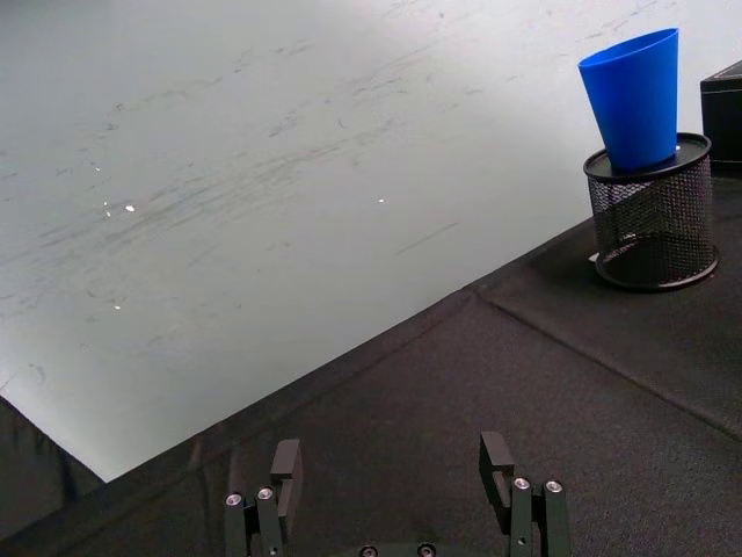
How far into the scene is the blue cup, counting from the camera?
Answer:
~30.3 cm.
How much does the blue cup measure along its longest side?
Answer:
~9.3 cm.
